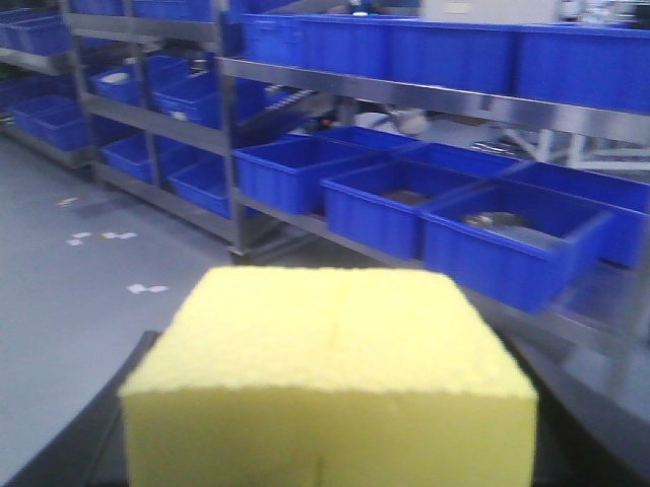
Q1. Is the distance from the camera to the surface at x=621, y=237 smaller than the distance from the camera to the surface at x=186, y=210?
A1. Yes

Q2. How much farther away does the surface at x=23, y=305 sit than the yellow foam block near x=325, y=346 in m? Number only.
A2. 1.8

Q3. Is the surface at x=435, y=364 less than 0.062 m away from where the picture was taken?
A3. No

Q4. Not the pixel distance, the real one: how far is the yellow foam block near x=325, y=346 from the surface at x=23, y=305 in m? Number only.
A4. 2.1

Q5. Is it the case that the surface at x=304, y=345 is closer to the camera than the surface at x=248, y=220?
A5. Yes

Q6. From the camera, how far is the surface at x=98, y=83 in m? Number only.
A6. 2.6

